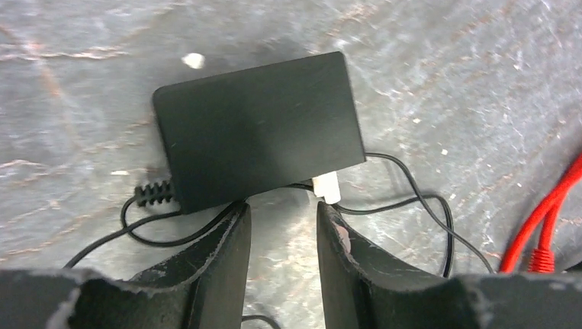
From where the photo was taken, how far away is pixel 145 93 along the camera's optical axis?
0.13 m

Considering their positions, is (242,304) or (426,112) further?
(426,112)

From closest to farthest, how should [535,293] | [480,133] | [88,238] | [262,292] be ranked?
[535,293] → [88,238] → [262,292] → [480,133]

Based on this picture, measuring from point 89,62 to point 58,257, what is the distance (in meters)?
0.08

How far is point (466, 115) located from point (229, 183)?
140mm

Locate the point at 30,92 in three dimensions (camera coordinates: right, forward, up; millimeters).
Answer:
(-97, 120, 27)

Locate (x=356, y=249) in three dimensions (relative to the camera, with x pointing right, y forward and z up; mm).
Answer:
(18, 92, -24)

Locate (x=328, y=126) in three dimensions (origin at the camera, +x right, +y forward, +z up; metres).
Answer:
(0.013, 0.116, 0.013)

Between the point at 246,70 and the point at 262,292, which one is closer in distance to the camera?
the point at 246,70

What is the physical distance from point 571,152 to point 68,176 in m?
0.28

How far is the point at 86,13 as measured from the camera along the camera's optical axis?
121mm

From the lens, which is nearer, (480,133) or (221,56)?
(221,56)

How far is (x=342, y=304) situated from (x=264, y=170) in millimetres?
49

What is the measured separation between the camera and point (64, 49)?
4.75 inches

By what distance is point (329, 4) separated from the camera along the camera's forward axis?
0.15m

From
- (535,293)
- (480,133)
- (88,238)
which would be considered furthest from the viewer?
(480,133)

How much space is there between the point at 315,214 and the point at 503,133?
0.398 ft

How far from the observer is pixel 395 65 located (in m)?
0.16

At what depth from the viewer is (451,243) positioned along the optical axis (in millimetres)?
193

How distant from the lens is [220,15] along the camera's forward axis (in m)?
0.14

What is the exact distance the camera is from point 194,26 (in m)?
0.13

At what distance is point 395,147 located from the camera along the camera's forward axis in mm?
170

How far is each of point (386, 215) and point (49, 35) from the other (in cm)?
16.8
